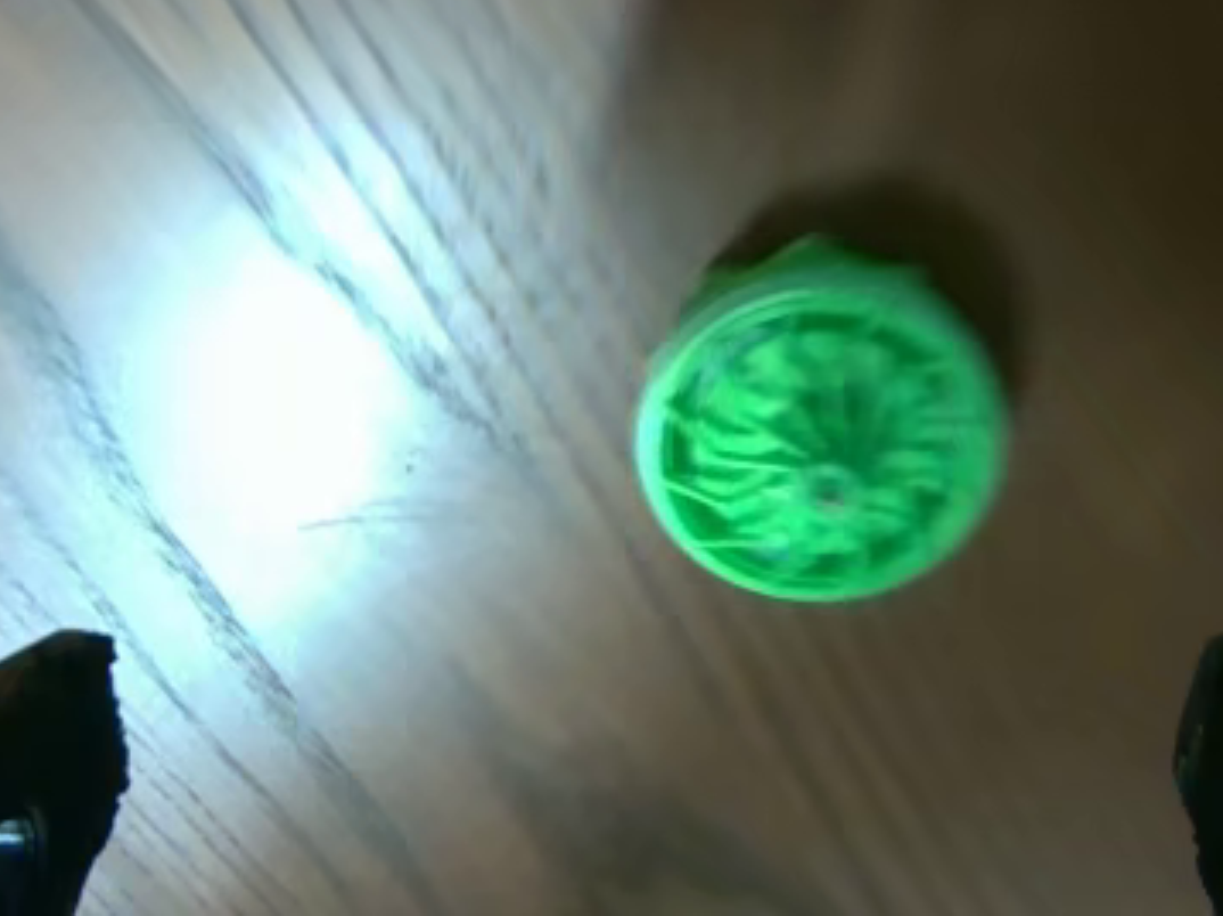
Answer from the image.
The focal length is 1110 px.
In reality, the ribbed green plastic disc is 5.1 cm wide.
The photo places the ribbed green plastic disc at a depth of 15.8 cm.
